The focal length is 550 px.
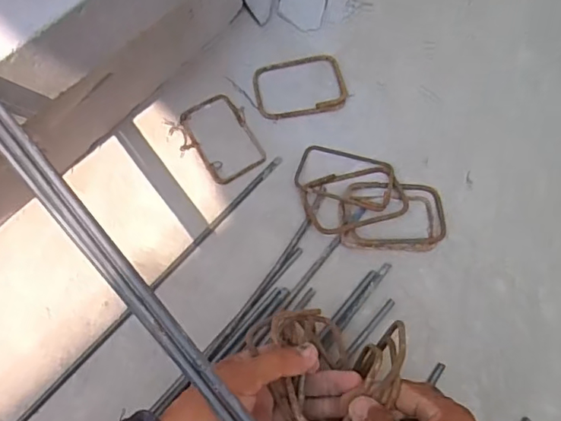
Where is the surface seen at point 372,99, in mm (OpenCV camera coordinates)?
(105, -126, 627)

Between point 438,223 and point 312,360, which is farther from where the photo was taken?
point 438,223

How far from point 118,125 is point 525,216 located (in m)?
0.456

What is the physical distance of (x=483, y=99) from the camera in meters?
0.633

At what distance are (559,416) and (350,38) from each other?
0.454 m

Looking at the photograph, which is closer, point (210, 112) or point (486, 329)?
point (486, 329)

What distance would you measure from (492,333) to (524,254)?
0.299 ft

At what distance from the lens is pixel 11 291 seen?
561 millimetres

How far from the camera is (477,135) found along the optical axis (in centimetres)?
62.0

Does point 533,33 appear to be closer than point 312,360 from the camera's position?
No

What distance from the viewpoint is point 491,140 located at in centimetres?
61.8

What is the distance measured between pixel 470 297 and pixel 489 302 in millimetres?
19

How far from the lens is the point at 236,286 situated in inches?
22.08

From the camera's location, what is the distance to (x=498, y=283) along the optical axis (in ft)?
1.859

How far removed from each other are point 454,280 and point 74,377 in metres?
0.391

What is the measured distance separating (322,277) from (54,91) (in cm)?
30.3

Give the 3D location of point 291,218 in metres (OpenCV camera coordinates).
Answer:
(0.012, 0.008, 0.582)

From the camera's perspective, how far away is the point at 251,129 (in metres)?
0.614

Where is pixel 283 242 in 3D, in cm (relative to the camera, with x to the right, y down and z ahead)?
(0.4, 3.3, 57.4)

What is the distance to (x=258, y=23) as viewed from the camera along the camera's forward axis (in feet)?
2.121

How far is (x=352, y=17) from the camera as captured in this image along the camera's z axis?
2.159ft

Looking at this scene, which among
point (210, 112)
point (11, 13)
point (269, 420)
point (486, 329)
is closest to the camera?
point (11, 13)

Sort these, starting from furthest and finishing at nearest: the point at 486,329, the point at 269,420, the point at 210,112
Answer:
the point at 210,112, the point at 486,329, the point at 269,420
